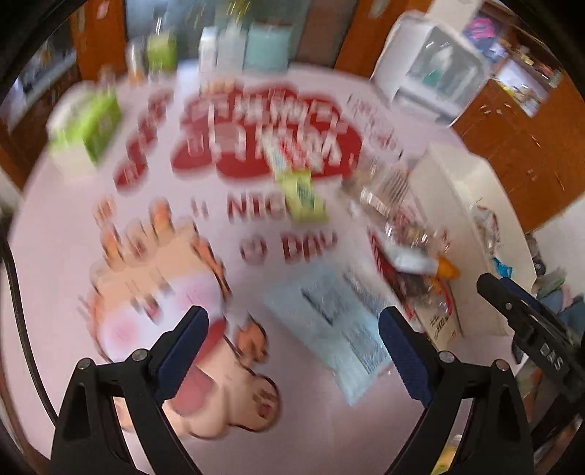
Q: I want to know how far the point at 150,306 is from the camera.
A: 7.8 in
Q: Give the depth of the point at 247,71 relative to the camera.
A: 16.2 in
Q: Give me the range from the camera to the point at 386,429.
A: 7.3 in
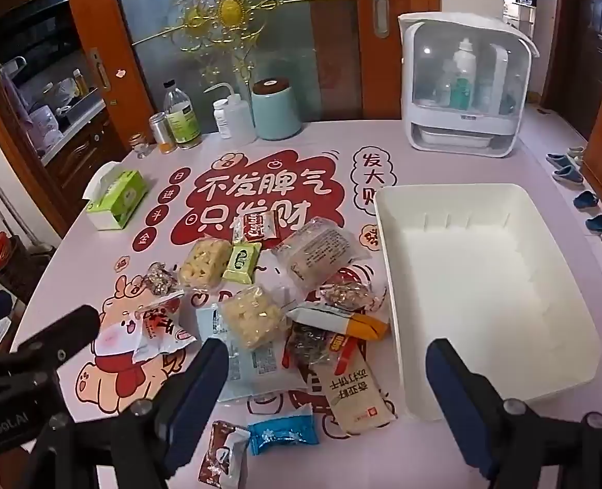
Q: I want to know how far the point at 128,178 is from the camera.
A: 24.8 in
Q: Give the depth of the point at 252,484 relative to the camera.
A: 10.8 in
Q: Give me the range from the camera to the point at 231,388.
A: 13.1 in
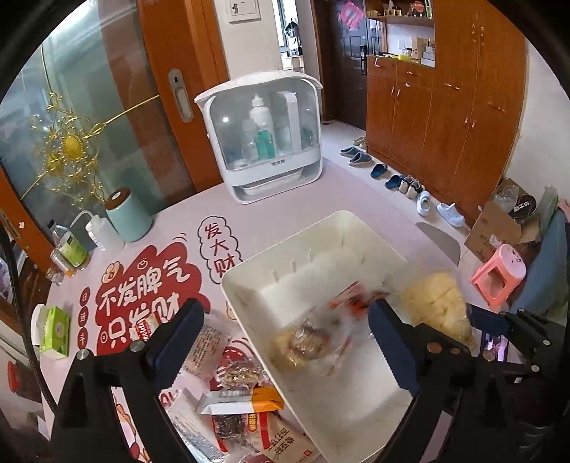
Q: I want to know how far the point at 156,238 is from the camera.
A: 20.5 in
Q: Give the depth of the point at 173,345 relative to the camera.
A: 3.1 in
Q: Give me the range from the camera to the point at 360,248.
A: 15.0 in
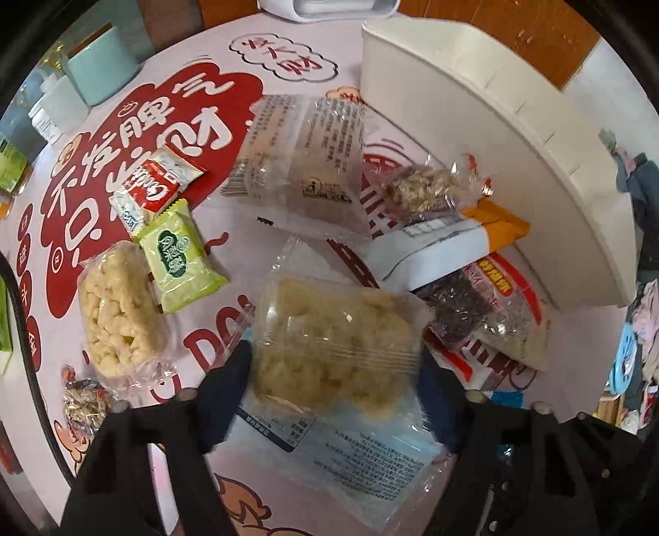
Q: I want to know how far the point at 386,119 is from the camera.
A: 7.9 in
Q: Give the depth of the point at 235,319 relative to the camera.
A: 5.9 in
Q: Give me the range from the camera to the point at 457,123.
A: 5.6 in
